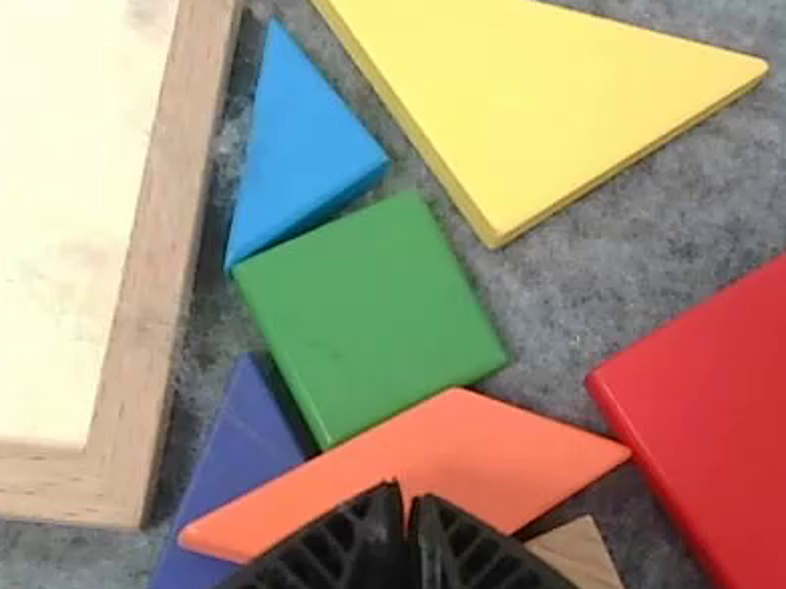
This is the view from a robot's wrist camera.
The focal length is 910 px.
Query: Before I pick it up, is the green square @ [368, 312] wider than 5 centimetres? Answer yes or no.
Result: No
